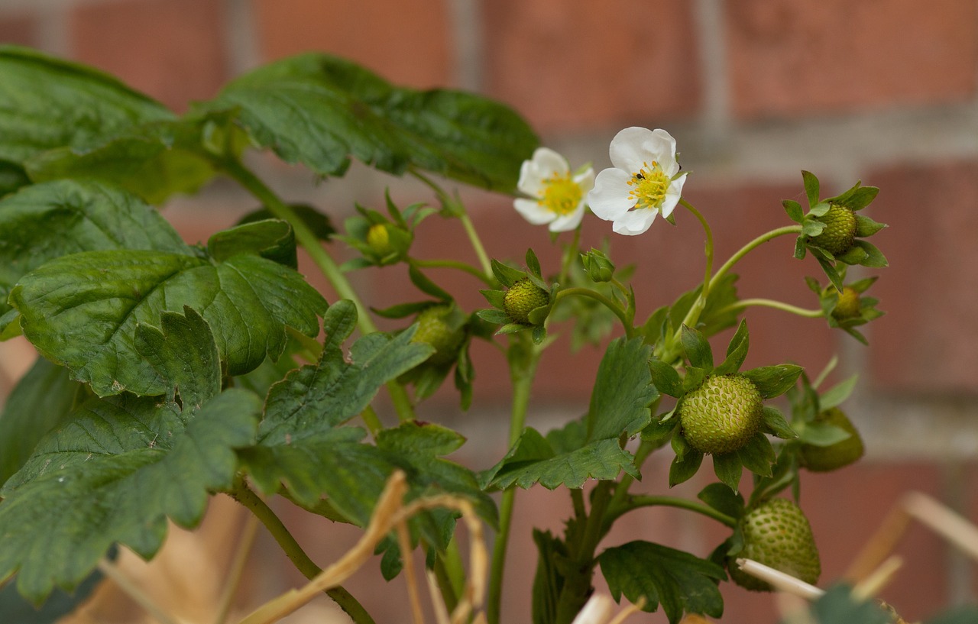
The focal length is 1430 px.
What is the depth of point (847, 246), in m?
0.278
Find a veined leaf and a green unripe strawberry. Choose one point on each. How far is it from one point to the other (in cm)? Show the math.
Veined leaf: pixel (374, 121), depth ~ 36.5 cm
Green unripe strawberry: pixel (776, 544), depth ~ 28.9 cm
Gap across the image ~ 12.9 cm
Depth gap = 36.5 - 28.9 = 7.6 cm
Distance = sqrt(gap across the image**2 + depth gap**2) = sqrt(12.9**2 + 7.6**2) = 15.0 cm
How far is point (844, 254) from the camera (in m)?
0.279
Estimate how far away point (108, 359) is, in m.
0.285
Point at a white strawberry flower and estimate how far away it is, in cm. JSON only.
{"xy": [638, 181], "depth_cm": 30.9}
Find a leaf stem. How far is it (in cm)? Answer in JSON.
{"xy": [318, 262], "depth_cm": 35.8}
